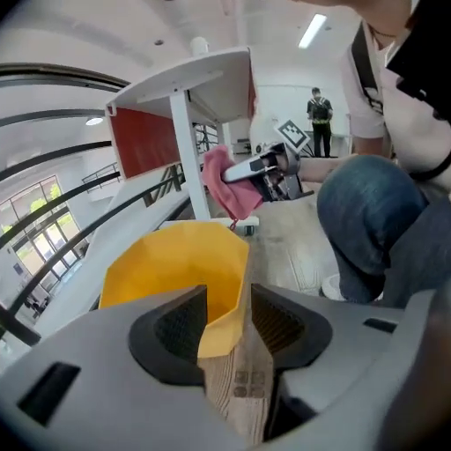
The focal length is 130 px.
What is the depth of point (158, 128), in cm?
70.2
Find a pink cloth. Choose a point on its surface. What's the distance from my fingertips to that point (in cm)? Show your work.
Where the fingertips would meet: at (239, 282), depth ≈ 11.0 cm
Pink cloth: at (239, 197), depth ≈ 23.1 cm
Forward = object depth - fingertip depth = 23.1 - 11.0 = 12.1 cm
Right of the fingertips ≈ 0.8 cm
Down from the fingertips ≈ -9.6 cm
Distance = √(forward² + right² + down²) = √(12.1² + 0.8² + (-9.6)²) = 15.5 cm
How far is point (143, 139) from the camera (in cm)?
59.6
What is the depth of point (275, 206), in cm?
94.2
